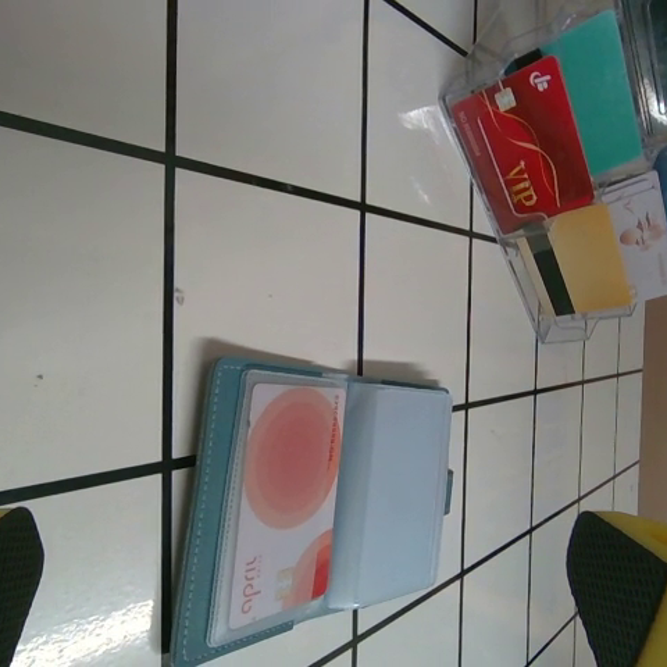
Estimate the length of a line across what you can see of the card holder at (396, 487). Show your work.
Actual size ≈ 10.2 cm
Edge pixels: (303, 621), (339, 372)
Apparent size = √((339 - 303)² + (621 - 372)²) = 252 px
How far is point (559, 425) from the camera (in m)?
0.426
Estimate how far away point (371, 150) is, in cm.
25.0
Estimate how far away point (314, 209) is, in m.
0.225
